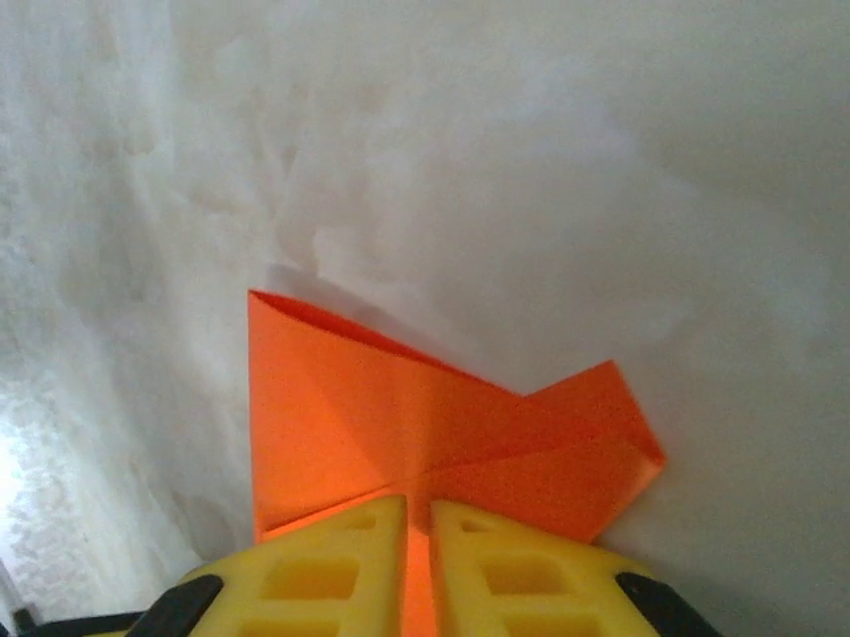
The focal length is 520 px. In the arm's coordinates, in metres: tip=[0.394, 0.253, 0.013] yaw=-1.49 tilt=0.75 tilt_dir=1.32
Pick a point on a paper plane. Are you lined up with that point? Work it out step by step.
Paper plane: at (399, 412)
Going straight down, the gripper lands at: (428, 521)
Offset right in the image ≈ -0.004 m
Offset up in the image ≈ 0.019 m
Image right, in the arm's axes = (cos(yaw), sin(yaw)) = (cos(-1.49), sin(-1.49)) = (0.081, -0.997)
Image up, in the arm's axes = (-sin(yaw), cos(yaw)) = (0.997, 0.081)
Move = offset right × image right + offset up × image up = -0.004 × (0.081, -0.997) + 0.019 × (0.997, 0.081) = (0.019, 0.006) m
Goal = tip + move = (0.394, 0.253) + (0.019, 0.006) = (0.413, 0.259) m
Length of the move = √(0.019² + 0.006²) = 0.01992 m
Lined up (within 0.02 m)? 0.01992 < 0.02, so yes
